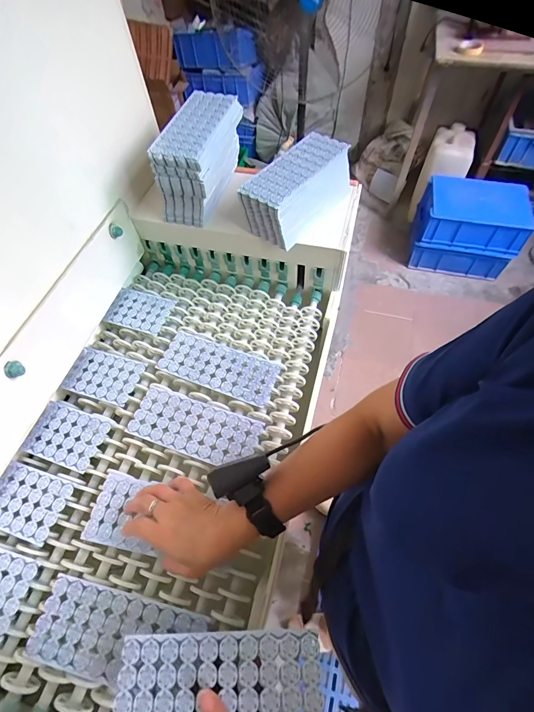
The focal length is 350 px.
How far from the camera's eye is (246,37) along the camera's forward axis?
5.784 feet

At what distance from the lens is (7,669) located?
1.349 feet

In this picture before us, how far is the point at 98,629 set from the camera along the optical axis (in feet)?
1.347

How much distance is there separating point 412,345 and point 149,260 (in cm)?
131.2

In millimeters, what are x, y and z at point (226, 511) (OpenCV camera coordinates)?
(-47, 181, 404)

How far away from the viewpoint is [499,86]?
4.908 ft

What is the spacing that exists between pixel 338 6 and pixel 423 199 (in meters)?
0.913

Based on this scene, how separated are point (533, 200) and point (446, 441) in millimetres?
1944

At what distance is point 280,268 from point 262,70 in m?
1.778

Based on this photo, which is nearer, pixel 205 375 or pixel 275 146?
pixel 205 375

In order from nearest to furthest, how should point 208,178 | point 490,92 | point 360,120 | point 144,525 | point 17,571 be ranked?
point 144,525 < point 17,571 < point 208,178 < point 490,92 < point 360,120

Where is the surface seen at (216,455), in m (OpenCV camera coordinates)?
(-0.073, 0.146, 0.510)

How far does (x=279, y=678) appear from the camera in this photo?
1.083ft

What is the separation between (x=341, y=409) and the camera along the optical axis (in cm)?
155.5

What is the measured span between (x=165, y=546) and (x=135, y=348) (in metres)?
0.364

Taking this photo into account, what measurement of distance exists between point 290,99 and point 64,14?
60.46 inches

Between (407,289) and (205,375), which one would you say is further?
(407,289)

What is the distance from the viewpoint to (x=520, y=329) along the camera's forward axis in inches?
8.98

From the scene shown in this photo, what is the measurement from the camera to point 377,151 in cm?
187.9

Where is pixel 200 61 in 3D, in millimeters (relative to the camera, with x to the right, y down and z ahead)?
(-390, -1744, 2062)

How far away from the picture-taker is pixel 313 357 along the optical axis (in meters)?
0.624

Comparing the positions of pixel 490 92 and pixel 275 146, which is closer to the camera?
pixel 490 92

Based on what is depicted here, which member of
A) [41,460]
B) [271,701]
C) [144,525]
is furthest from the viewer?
[41,460]
